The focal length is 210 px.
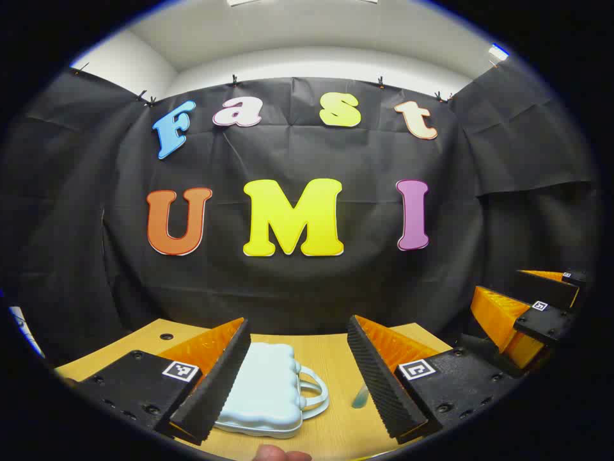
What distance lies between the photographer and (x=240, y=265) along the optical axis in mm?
653

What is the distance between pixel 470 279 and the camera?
61.0 centimetres

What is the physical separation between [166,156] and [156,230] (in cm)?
35.6

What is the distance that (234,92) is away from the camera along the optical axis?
0.69 m

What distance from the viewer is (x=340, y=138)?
691 millimetres

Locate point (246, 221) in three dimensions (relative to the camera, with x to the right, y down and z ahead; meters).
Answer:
(-0.203, -0.036, 0.662)

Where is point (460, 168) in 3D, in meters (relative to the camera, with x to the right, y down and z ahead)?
(0.671, -0.311, 0.661)

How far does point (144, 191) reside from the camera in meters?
0.64

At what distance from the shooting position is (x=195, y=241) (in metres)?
0.65

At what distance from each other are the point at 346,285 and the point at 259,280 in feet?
0.98

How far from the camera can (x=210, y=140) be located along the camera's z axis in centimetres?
67.1

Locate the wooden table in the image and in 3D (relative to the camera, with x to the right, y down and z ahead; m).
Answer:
(336, 364), at (0.087, 0.432, 0.455)

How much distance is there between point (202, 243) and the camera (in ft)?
2.14

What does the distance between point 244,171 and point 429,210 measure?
70.9 centimetres

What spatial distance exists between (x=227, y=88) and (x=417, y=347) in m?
1.13
